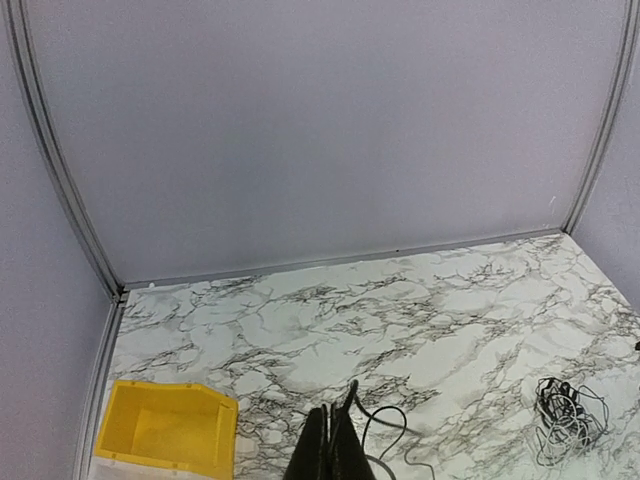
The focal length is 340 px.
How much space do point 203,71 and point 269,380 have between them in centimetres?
48.6

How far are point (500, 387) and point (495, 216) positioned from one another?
422 millimetres

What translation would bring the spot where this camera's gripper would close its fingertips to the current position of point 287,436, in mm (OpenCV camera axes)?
(-55, 213, 327)

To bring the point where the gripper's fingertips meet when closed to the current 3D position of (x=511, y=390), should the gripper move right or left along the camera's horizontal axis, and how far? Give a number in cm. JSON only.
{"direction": "right", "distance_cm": 29.7}

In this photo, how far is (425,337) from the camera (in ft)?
1.80

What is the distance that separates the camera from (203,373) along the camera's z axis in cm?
49.7

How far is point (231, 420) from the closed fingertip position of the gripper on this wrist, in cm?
38.2

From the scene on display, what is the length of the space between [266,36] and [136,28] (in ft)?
0.66

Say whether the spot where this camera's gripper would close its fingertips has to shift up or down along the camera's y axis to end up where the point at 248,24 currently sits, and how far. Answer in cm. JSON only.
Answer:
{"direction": "up", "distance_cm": 37.7}

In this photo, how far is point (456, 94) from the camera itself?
0.53m

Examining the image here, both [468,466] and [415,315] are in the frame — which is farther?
[415,315]

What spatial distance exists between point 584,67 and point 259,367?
2.904ft

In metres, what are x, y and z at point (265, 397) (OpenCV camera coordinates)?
(-0.091, 0.227, 0.469)

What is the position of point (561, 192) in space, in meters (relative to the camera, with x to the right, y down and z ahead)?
(0.613, -0.141, 0.726)

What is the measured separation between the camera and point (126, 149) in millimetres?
490

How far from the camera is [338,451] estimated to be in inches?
2.71

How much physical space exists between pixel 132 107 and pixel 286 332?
45.7cm

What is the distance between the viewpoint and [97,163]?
49.2 cm

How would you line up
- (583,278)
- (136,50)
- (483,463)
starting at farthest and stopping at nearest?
1. (583,278)
2. (136,50)
3. (483,463)

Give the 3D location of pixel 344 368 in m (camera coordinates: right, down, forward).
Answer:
(0.029, 0.192, 0.509)

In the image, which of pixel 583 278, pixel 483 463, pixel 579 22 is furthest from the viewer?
pixel 583 278

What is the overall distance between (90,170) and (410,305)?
0.64 m

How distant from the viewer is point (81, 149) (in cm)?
46.8

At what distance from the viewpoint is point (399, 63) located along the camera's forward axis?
1.594 feet

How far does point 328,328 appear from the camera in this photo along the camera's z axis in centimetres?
57.0

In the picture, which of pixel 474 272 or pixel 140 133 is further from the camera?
pixel 474 272

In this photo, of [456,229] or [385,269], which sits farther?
[456,229]
